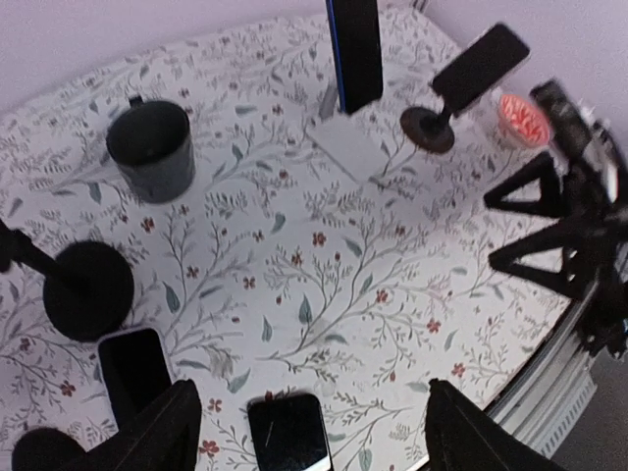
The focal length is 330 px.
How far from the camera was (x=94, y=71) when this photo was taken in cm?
43.6

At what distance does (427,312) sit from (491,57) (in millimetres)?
363

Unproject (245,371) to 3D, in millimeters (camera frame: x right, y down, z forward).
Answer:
(-68, 146, 323)

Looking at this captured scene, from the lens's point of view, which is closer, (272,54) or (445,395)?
(445,395)

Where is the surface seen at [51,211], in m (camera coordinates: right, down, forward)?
(-0.344, -0.026, 0.352)

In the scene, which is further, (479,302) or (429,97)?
(429,97)

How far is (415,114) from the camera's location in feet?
1.75

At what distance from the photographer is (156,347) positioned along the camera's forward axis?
0.30 metres

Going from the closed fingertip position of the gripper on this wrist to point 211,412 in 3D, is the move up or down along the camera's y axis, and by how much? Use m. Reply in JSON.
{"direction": "down", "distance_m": 0.133}

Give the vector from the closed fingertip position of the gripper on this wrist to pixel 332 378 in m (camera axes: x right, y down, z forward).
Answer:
(0.022, 0.106, 0.241)

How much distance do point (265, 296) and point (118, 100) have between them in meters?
0.39

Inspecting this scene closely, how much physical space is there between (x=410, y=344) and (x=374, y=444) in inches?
4.83

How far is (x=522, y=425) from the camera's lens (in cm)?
33.4

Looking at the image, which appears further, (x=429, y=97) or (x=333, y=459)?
(x=429, y=97)

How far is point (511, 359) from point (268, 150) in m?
0.44

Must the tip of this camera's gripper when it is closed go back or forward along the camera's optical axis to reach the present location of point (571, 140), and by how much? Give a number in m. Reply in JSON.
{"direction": "forward", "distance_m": 0.079}

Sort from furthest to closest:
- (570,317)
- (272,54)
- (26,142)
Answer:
(272,54)
(570,317)
(26,142)

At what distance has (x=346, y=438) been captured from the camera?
30.8cm

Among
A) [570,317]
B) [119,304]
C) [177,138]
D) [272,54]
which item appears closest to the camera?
[119,304]

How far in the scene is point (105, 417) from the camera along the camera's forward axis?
269mm

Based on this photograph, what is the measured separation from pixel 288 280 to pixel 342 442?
0.626 feet

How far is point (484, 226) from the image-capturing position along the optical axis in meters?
0.46

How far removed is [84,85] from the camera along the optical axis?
0.44 m

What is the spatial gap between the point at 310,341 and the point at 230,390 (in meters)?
0.10

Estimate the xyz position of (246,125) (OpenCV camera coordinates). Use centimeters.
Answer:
(-9.3, -15.3, 46.2)

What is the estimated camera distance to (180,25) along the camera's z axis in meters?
0.46

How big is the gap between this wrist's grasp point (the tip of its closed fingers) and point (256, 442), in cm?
25.6
